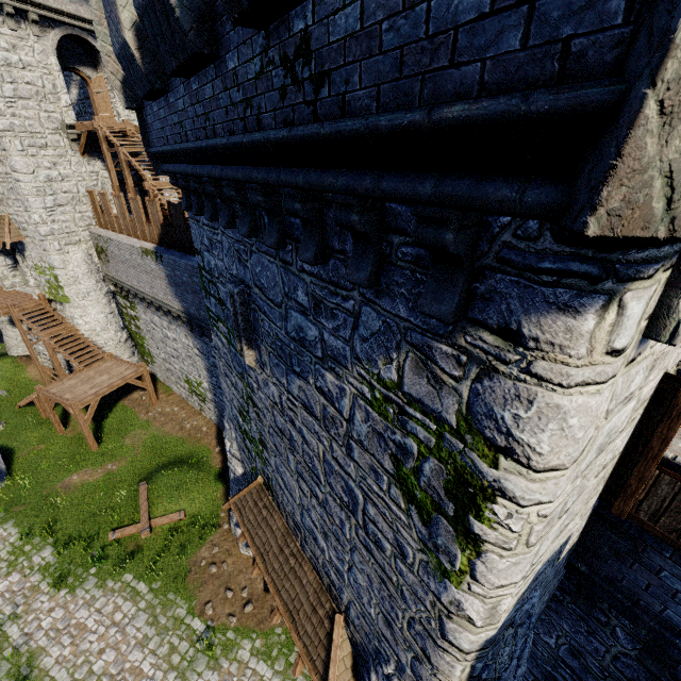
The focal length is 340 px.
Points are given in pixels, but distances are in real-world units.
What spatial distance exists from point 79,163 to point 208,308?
17230 millimetres

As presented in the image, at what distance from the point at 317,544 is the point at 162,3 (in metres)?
9.02

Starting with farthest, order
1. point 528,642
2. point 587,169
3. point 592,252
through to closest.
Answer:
point 528,642
point 592,252
point 587,169

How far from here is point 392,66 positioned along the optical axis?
2.01m

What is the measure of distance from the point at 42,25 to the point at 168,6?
2231cm

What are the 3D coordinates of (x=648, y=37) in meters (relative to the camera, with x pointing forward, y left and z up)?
(1.09, -0.99, 0.97)

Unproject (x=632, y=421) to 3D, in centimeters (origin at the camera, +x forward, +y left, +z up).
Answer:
(383, -329, -92)

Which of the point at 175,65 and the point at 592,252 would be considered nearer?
the point at 592,252

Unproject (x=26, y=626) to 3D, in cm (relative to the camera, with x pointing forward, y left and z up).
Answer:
(1174, 1084, -985)

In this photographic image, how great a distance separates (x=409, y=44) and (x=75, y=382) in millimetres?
22975

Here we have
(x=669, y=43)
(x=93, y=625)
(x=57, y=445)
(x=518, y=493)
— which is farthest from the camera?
(x=57, y=445)

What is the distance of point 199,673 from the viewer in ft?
35.0

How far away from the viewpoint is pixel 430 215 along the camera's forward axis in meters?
2.20

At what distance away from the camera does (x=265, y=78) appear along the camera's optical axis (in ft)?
10.4

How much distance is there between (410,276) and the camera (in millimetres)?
3018

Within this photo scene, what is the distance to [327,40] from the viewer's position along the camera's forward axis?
7.85 ft

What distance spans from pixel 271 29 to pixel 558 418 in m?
3.86

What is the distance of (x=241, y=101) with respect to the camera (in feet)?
12.2

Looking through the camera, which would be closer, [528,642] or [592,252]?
[592,252]

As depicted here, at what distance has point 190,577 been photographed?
13.1 m

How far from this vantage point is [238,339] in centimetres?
765

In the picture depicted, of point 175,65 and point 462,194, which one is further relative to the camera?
point 175,65

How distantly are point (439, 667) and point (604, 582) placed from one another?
286cm
